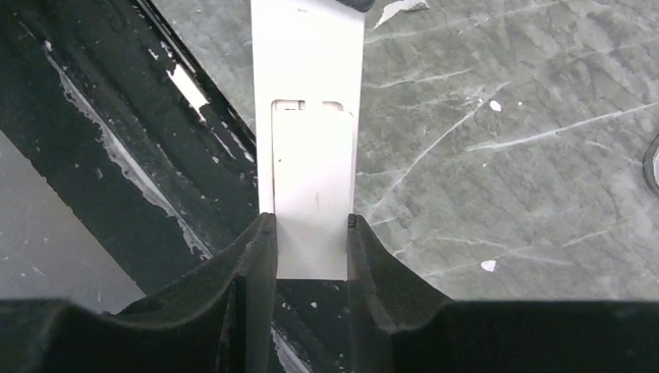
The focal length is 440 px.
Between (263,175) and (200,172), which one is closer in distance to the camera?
(263,175)

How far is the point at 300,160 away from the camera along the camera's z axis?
0.455ft

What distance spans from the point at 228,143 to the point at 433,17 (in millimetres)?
149

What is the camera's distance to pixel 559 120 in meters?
0.278

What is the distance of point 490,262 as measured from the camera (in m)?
0.300

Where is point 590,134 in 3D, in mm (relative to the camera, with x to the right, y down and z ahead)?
(166, -34, 280)

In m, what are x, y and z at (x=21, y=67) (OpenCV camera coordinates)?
(-0.190, -0.073, 0.267)

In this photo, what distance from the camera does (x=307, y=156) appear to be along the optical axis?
5.44 inches

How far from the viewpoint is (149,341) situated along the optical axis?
0.045 m

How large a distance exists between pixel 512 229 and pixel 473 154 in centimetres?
5.8

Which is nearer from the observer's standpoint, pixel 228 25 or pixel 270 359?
pixel 228 25

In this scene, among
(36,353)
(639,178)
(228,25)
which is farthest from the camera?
(639,178)

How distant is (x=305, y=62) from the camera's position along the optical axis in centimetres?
12.8

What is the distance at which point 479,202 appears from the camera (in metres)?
0.290

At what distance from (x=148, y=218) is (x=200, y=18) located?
13.2cm

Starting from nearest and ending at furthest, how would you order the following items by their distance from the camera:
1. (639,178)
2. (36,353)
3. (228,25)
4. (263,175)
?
(36,353)
(263,175)
(228,25)
(639,178)

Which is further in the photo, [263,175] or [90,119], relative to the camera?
[90,119]

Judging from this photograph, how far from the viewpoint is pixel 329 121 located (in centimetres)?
13.4

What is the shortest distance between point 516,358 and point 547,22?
0.934ft

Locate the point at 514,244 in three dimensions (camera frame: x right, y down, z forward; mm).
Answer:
(124, 38, 297)

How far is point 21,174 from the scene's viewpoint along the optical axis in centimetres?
28.3

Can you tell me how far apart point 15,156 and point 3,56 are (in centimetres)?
6.2

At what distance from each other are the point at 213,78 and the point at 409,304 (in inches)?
9.18
